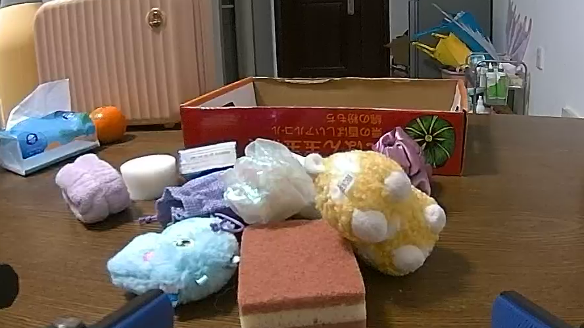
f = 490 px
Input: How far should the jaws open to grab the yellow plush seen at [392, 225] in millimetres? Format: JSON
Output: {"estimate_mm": 51}
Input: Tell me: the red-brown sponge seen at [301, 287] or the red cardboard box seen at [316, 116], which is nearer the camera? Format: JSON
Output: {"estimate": "red-brown sponge"}
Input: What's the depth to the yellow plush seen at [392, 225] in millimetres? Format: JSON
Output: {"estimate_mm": 292}
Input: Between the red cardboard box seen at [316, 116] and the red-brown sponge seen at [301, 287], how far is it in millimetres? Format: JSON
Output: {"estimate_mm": 284}
